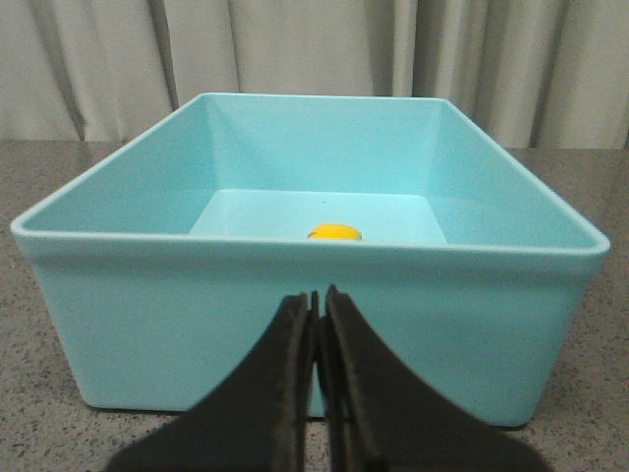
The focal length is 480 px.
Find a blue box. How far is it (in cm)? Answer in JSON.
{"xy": [167, 255], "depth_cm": 18.8}
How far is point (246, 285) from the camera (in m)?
0.194
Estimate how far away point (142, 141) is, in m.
0.322
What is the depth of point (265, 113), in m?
0.475
